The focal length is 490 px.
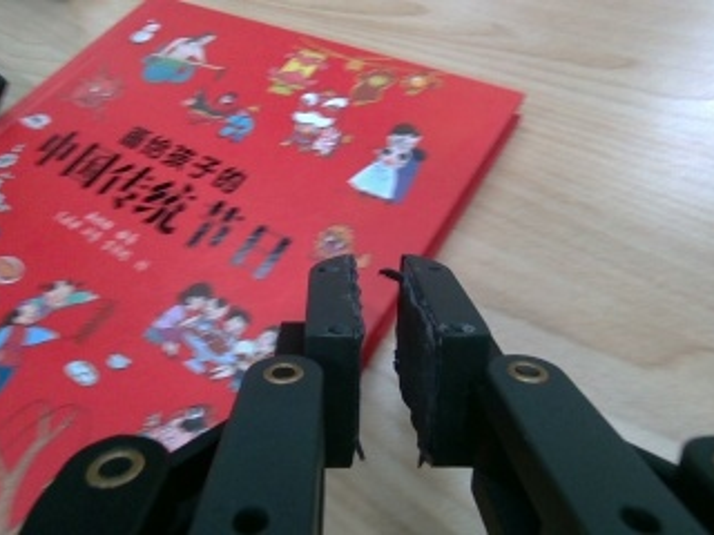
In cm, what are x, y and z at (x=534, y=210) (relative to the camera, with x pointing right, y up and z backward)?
(5.3, 1.7, -14.7)

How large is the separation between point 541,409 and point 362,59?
15.4 cm

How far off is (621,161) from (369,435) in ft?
0.372

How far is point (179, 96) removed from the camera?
178mm

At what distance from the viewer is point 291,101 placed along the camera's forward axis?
171 millimetres

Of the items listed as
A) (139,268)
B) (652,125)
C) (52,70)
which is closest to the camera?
(139,268)

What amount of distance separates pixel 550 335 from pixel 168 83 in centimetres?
16.1

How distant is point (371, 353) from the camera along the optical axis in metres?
0.111

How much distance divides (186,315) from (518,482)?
95 millimetres

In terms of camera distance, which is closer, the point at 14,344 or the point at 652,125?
the point at 14,344

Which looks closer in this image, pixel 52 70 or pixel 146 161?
pixel 146 161

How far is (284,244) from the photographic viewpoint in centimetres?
13.8

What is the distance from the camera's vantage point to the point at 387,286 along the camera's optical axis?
0.115 m

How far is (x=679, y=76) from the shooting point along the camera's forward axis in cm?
16.9

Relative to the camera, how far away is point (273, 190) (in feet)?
0.491

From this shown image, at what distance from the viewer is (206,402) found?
11.5 centimetres

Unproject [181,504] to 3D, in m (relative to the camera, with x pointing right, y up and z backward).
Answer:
(-0.021, -0.029, -0.057)
